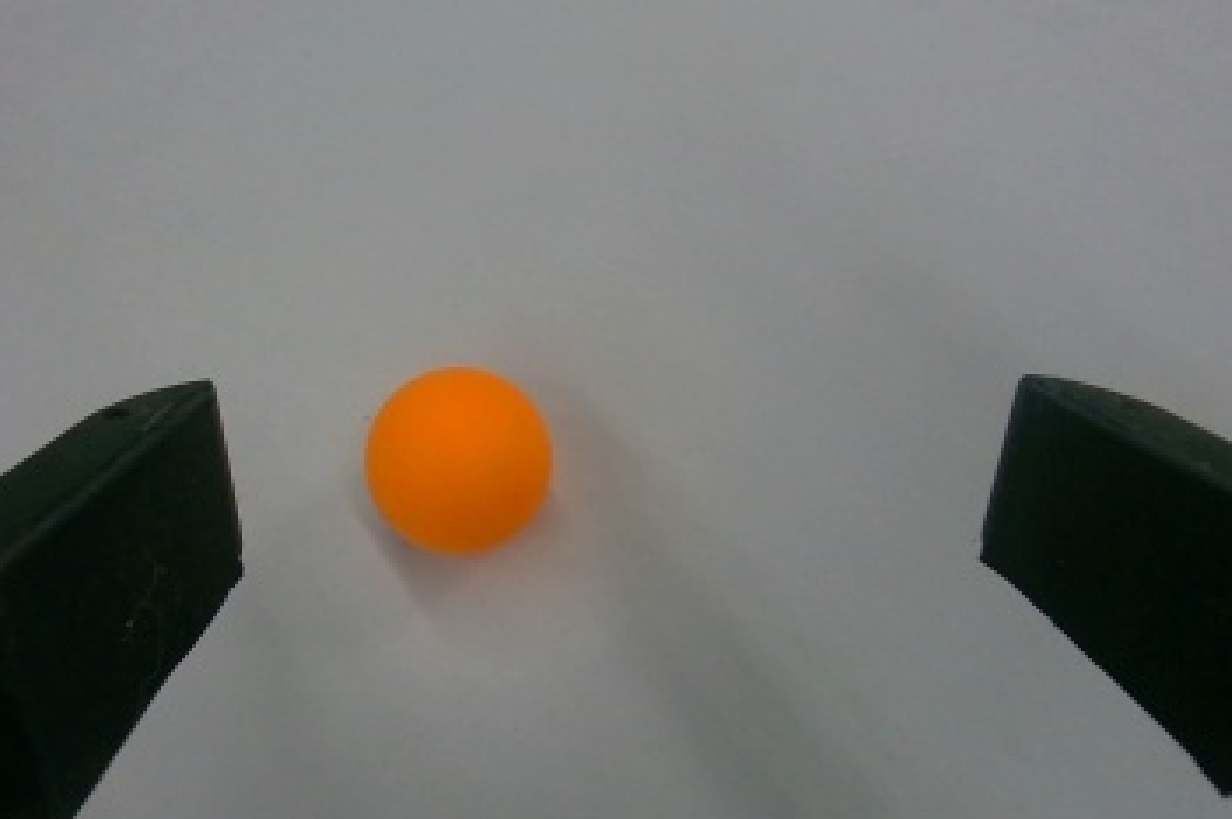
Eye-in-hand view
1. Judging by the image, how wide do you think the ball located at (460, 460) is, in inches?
approximately 1.5 in
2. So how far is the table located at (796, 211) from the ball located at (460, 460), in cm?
approximately 12.4 cm
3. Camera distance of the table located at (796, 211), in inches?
approximately 8.3 in
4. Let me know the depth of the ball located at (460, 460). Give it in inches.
approximately 5.9 in
